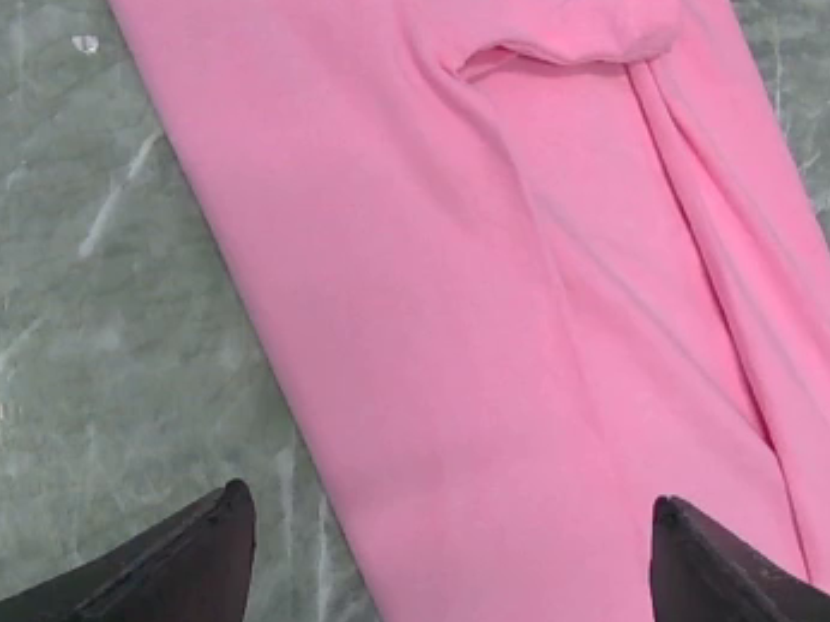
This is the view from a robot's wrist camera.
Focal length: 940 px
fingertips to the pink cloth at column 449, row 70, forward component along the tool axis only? That'd be 22.1cm.
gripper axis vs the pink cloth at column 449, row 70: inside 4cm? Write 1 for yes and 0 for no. 0
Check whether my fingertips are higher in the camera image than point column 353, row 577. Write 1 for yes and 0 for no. 1.
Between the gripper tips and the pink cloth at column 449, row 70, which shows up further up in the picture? In the picture, the pink cloth at column 449, row 70 appears further up.
